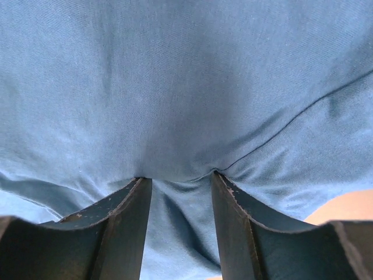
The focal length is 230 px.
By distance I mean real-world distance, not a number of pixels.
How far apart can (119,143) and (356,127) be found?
129mm

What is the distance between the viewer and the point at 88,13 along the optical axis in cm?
10.2

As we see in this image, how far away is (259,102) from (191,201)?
77 mm

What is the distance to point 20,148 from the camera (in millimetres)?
137

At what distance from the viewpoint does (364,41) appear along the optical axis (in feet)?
0.331

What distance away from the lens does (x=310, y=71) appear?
110mm

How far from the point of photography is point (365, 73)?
10.9cm

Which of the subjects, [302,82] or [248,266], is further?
[302,82]

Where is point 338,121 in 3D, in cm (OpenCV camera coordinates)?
(8.0, -1.1, 11.9)

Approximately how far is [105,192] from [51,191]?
39mm

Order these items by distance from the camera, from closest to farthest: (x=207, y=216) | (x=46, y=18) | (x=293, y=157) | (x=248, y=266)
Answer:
(x=248, y=266) < (x=46, y=18) < (x=293, y=157) < (x=207, y=216)

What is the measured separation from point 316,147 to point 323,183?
0.076 feet

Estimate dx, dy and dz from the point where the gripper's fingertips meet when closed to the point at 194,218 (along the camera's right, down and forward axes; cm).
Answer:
(0.9, 3.3, 0.9)

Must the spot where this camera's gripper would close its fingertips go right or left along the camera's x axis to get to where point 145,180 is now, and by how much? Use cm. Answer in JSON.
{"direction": "left", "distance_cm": 1.9}

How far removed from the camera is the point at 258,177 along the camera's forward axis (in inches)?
5.31

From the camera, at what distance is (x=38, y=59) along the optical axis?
115 millimetres

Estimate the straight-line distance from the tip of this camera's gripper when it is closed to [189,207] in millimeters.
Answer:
25

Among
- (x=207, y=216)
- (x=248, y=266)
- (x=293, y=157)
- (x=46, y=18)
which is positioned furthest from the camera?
(x=207, y=216)

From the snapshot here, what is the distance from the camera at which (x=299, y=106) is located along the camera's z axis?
12.0cm

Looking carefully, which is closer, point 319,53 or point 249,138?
point 319,53

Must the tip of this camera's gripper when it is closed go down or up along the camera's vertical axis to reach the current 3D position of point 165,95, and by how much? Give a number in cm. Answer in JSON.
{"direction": "up", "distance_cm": 4.4}

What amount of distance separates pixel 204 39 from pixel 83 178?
0.111 metres

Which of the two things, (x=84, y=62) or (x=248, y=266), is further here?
(x=84, y=62)

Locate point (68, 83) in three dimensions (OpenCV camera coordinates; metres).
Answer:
(-0.063, -0.031, 0.120)

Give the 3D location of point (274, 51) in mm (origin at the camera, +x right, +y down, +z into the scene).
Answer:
(41, -42, 106)

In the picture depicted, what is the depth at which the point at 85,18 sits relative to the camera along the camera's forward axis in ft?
0.340

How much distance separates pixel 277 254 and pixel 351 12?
10.4 cm
